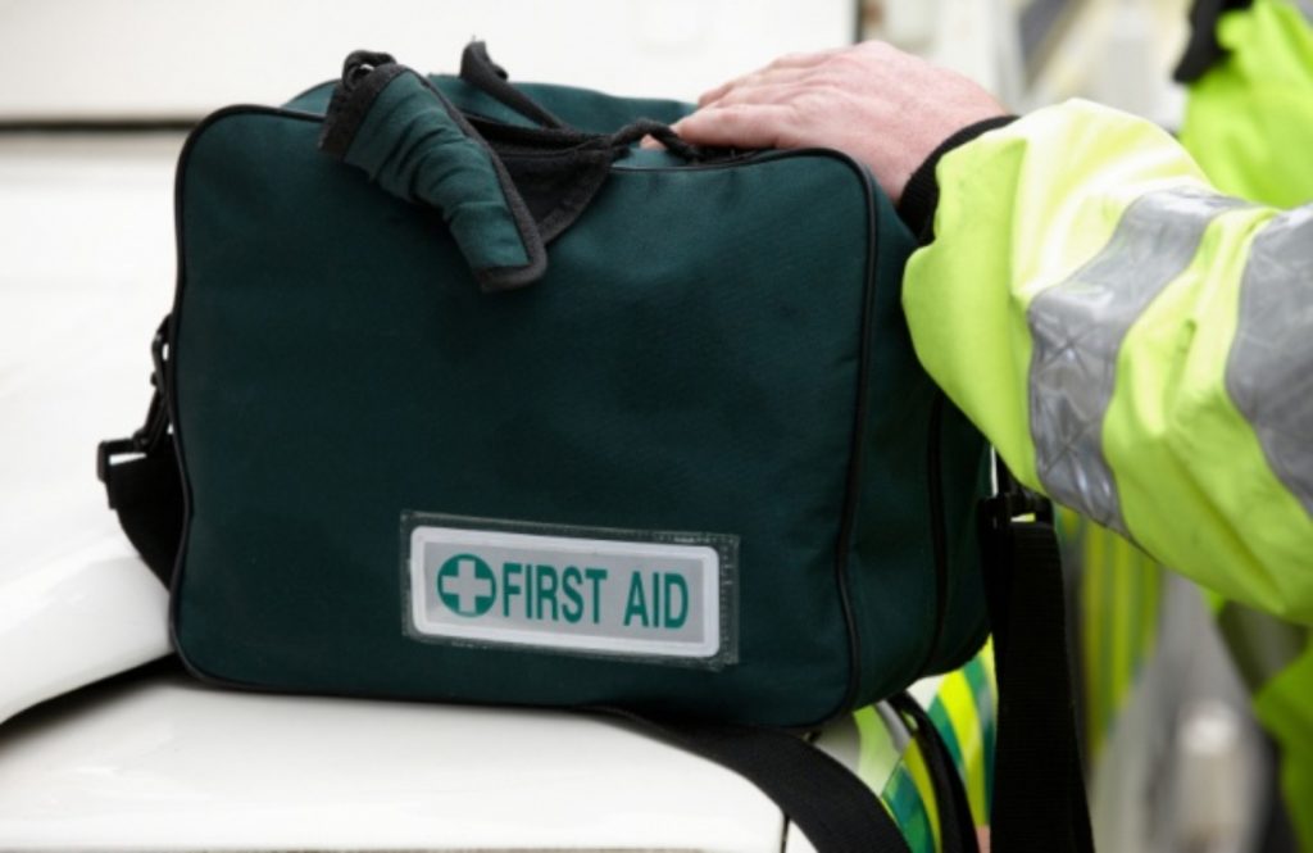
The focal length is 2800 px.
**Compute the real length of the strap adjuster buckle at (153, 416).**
9 cm

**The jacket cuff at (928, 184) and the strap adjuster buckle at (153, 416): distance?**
44 cm

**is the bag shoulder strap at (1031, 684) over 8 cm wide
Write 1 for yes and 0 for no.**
0

